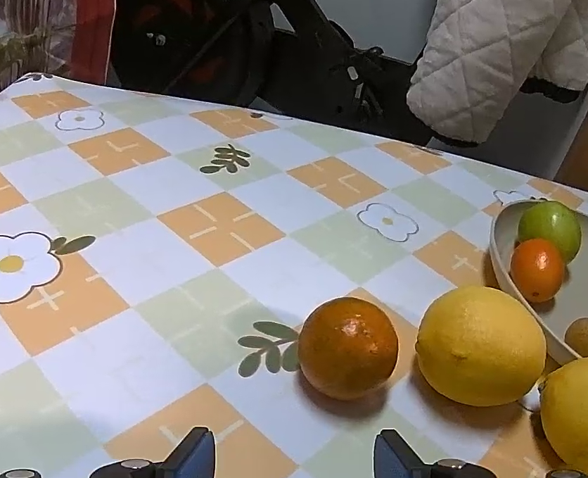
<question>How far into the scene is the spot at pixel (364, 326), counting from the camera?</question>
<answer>21.3 cm</answer>
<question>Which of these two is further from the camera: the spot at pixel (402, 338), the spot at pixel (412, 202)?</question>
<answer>The spot at pixel (412, 202)</answer>
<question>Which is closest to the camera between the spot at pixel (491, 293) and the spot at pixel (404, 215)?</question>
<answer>The spot at pixel (491, 293)</answer>
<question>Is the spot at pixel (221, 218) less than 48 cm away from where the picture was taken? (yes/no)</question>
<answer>Yes</answer>
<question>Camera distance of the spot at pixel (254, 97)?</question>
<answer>123.4 cm</answer>
